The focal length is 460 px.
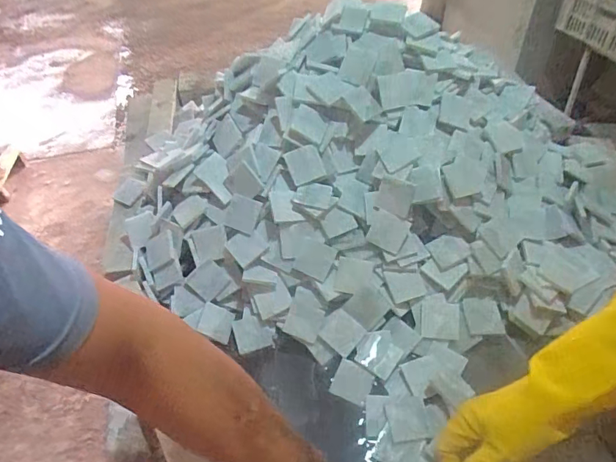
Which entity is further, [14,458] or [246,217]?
[14,458]

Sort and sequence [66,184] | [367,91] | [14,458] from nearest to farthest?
[367,91]
[14,458]
[66,184]

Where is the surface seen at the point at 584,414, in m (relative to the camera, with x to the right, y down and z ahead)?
(0.256, 0.170, 0.426)

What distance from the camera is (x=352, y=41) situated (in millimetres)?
591

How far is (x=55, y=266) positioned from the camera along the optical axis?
31.1 cm

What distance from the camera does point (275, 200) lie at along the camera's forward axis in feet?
2.061

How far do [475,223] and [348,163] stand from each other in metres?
0.189

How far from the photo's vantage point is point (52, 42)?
179.4 cm

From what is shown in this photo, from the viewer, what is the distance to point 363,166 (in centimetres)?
63.9

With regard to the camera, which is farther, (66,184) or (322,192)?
(66,184)

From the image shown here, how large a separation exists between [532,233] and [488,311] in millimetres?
123

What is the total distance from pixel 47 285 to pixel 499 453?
1.411 ft

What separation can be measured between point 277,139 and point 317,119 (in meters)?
0.060

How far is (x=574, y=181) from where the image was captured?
0.675 metres

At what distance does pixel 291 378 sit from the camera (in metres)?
0.607

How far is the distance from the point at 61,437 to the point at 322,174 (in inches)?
42.72

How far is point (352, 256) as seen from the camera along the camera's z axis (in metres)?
0.635

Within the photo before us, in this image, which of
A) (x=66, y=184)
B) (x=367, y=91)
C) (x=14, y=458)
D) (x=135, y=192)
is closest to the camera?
(x=367, y=91)

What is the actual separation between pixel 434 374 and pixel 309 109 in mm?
377

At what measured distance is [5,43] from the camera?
1793mm

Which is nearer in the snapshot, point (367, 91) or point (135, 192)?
point (367, 91)

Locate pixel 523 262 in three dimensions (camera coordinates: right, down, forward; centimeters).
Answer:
(28.7, 4.3, 61.4)

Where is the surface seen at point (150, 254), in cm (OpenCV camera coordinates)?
(-22.5, 3.4, 65.0)
